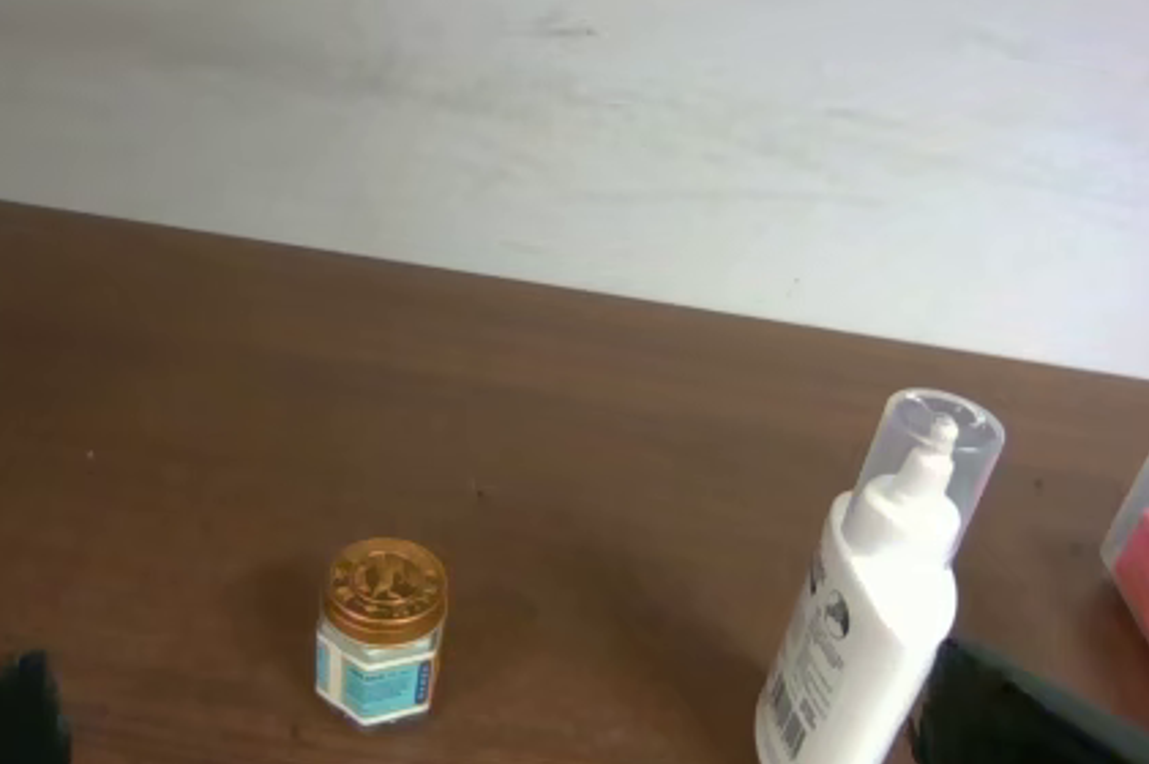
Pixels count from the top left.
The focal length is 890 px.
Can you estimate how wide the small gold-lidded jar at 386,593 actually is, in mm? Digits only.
38
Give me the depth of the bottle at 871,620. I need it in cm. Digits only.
23.1
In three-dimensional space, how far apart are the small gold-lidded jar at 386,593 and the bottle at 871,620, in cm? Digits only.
14.0
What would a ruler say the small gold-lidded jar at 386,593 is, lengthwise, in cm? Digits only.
6.0
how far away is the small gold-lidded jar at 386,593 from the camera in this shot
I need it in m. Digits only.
0.276
